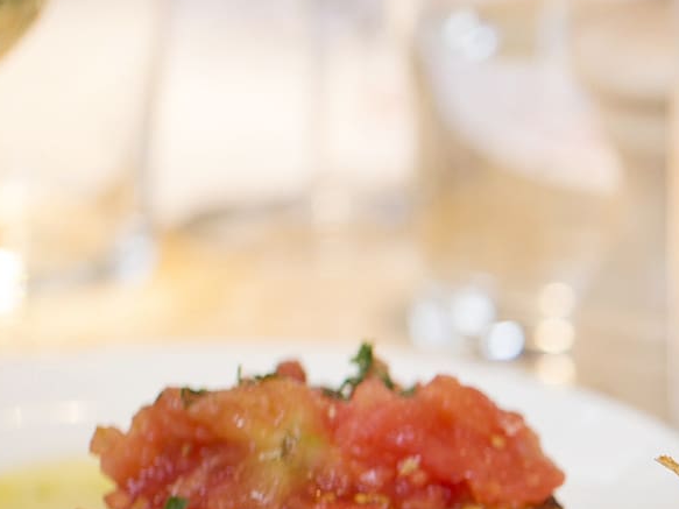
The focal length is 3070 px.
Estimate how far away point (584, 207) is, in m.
0.897
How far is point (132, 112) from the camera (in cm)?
92.6
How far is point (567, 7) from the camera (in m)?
0.864
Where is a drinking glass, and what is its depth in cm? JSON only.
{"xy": [535, 122], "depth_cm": 87.1}
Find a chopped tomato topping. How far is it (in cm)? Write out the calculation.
Location: (317, 458)
Edges: (100, 462), (544, 453)
Size in the image = √((544 - 100)² + (462 - 453)²) = 444 px
True size ≈ 9.4 cm
Distance = focal length · true size / size in the image = 3070 · 9.4 / 444 = 65.0 cm
